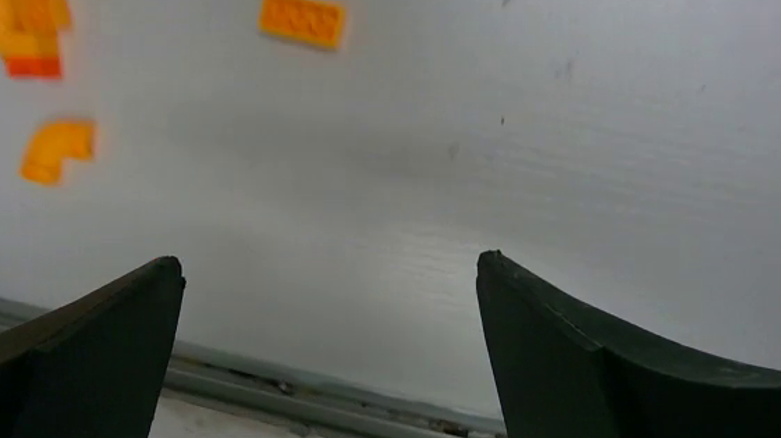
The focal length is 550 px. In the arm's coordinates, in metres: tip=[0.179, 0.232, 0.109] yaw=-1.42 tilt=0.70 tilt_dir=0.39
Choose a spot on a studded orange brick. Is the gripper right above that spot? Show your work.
Studded orange brick: pixel (294, 17)
Where the gripper would land: (377, 200)
Gap right in the image: about -0.032 m
Gap up in the image: about 0.075 m
Image right, in the arm's axes = (cos(yaw), sin(yaw)) = (cos(-1.42), sin(-1.42)) = (0.150, -0.989)
Image up, in the arm's axes = (-sin(yaw), cos(yaw)) = (0.989, 0.150)
Move = gap right * image right + gap up * image up = -0.032 * (0.150, -0.989) + 0.075 * (0.989, 0.150) = (0.069, 0.043) m
Target = tip + move = (0.179, 0.232) + (0.069, 0.043) = (0.248, 0.275) m
Distance to move = sqrt(0.069^2 + 0.043^2) = 0.081 m
Lined up (within 0.02 m)? 0.081 >= 0.02, so no
